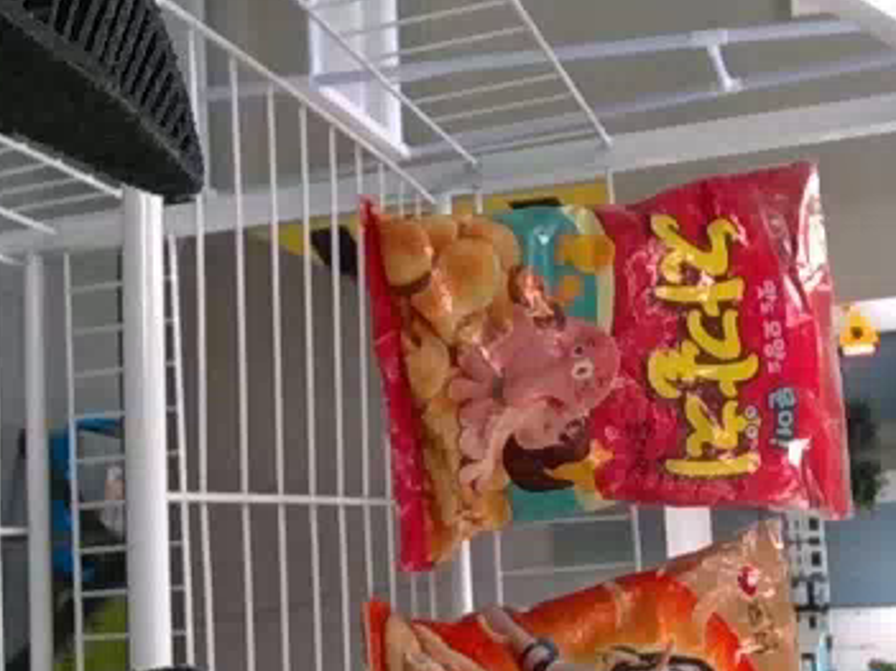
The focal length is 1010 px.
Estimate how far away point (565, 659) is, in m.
0.447
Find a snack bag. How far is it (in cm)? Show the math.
Pixel: (585, 361)
Opposite edges: (385, 387), (832, 339)
Span in the image = sqrt((832 - 385)^2 + (387 - 339)^2) = 450 px
True span: about 21.5 cm
Distance = focal length * true span / span in the image = 1010 * 21.5 / 450 = 48.3 cm
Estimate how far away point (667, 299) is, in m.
0.460
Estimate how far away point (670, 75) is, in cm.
150.6
